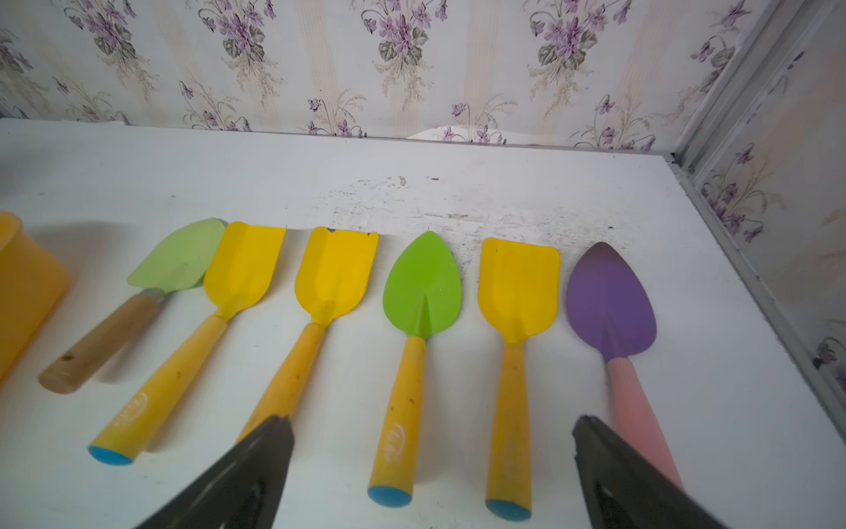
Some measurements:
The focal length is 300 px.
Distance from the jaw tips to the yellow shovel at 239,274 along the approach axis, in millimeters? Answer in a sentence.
The approach-axis offset between the TCP and the yellow shovel at 239,274 is 195 mm.

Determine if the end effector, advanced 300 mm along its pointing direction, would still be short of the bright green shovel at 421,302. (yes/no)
no

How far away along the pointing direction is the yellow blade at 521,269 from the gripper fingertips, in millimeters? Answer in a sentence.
The approach-axis offset between the TCP and the yellow blade at 521,269 is 199 mm.

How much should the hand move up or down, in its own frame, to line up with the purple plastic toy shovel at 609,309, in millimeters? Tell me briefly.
The gripper should go 73 mm down.

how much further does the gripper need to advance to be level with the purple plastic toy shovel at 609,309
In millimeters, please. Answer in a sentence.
The axial distance from the jaws to the purple plastic toy shovel at 609,309 is 170 mm.

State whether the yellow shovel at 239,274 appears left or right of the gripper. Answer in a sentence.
For alignment with the yellow shovel at 239,274, the direction of travel is left.

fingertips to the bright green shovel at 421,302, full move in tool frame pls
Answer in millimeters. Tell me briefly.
Move 3 mm left, 67 mm down and 172 mm forward.

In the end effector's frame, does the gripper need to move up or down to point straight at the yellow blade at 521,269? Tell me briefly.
You'd move down.

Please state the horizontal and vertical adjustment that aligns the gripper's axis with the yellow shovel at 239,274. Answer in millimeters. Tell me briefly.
Go 185 mm left and 53 mm down.

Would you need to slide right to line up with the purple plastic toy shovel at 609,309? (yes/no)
yes

